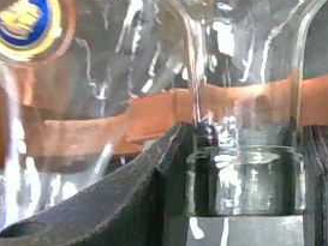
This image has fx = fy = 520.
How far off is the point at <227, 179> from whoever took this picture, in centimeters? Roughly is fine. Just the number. 13
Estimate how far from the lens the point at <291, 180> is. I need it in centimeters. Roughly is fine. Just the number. 13
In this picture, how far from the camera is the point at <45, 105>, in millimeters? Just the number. 207
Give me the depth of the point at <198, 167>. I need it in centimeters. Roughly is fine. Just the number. 14
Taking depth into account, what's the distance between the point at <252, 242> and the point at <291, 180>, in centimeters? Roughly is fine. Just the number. 7
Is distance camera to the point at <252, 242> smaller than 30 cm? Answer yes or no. Yes
